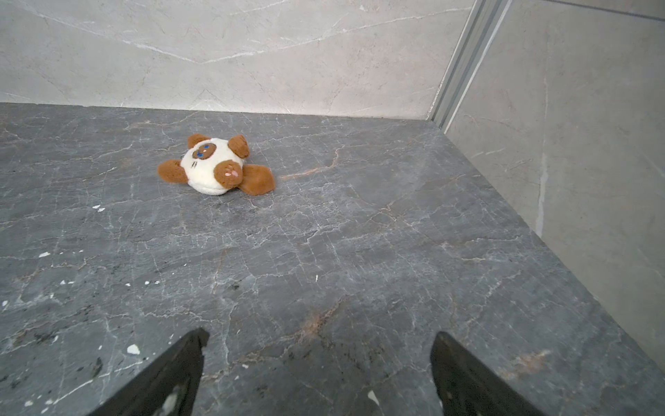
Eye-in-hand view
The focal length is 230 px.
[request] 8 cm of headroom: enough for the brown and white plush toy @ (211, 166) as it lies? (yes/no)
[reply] yes
